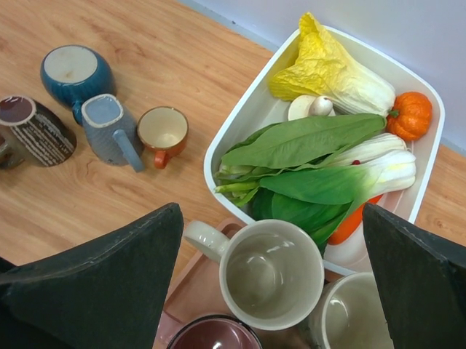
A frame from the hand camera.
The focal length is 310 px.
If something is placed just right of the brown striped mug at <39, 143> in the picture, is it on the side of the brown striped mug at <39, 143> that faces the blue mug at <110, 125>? yes
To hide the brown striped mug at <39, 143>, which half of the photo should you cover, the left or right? left
